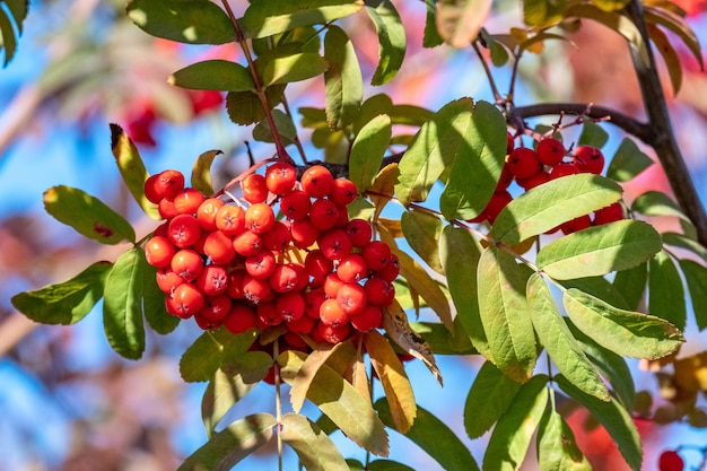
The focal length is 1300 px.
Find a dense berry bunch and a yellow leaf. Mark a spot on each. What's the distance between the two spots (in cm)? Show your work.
Dense berry bunch: at (271, 255), depth ~ 42.4 cm
Yellow leaf: at (392, 380), depth ~ 43.6 cm
Offset across the image ~ 5.8 cm
Depth offset = 43.6 - 42.4 = 1.2 cm
Total distance = sqrt(offset across the image**2 + depth offset**2) = sqrt(5.8**2 + 1.2**2) = 5.9 cm
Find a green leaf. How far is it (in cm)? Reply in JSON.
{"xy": [506, 314], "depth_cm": 42.0}
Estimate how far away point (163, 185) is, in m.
0.435
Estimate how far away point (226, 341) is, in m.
0.465
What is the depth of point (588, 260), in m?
0.426
